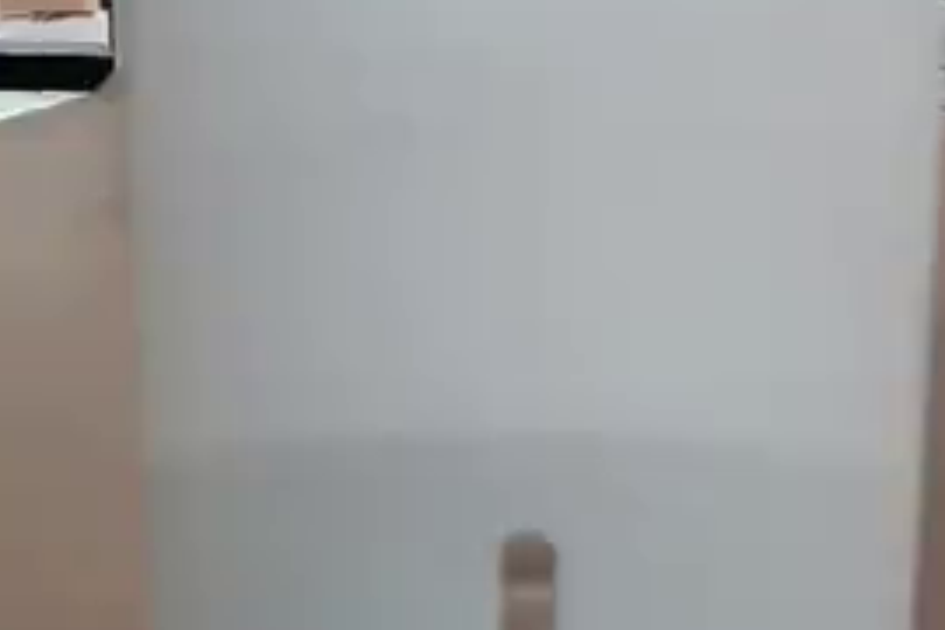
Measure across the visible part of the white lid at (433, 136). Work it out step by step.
Real span ~ 6.2 cm
Opposite edges: (132, 140), (940, 130)
Span in pixels = sqrt((940 - 132)**2 + (140 - 130)**2) = 808 px
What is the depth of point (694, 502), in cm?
9.7
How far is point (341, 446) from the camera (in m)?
0.094
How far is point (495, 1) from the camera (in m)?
0.088
